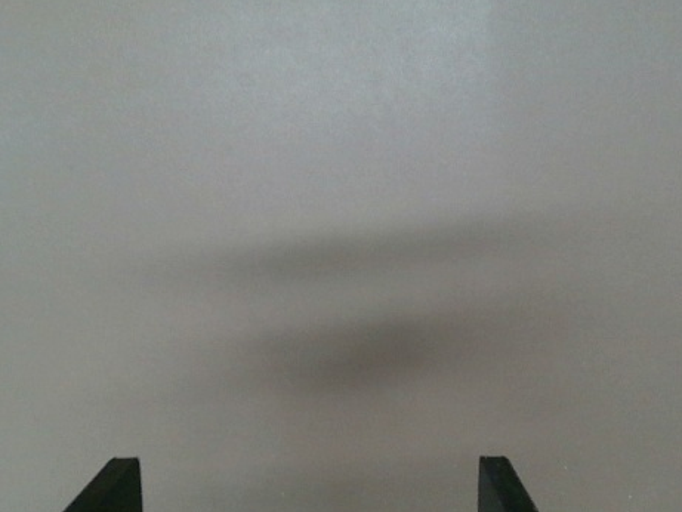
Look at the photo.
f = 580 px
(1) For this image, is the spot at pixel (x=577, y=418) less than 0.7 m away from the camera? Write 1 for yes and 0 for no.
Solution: 1
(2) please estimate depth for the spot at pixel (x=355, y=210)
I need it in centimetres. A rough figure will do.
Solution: approx. 43 cm
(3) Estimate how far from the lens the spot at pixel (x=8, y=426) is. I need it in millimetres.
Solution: approx. 483 mm
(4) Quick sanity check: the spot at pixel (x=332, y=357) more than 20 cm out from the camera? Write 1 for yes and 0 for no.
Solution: 1
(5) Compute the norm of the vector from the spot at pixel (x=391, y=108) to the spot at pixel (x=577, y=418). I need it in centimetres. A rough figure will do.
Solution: approx. 28 cm
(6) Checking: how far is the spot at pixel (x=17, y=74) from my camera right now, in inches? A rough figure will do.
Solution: approx. 17 in
